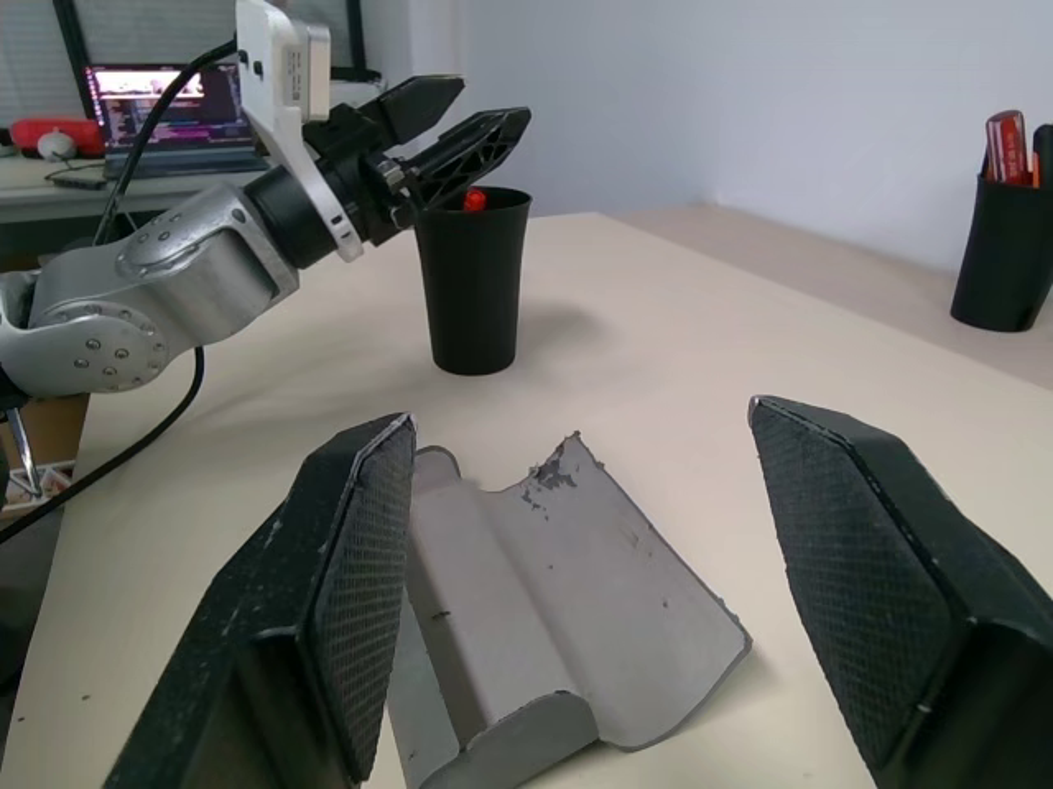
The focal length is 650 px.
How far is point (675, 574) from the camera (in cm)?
25.2
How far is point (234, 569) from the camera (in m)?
0.065
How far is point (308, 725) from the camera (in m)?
0.063
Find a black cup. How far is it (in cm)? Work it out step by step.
Position in the image: (458, 283)
Edge pixels: (423, 275), (519, 285)
Apparent span = √((519 − 423)² + (285 − 275)²) = 97 px
True span ≈ 6.4 cm
Depth = focal length × true span ÷ apparent span = 650 × 6.4 ÷ 97 = 42.9 cm
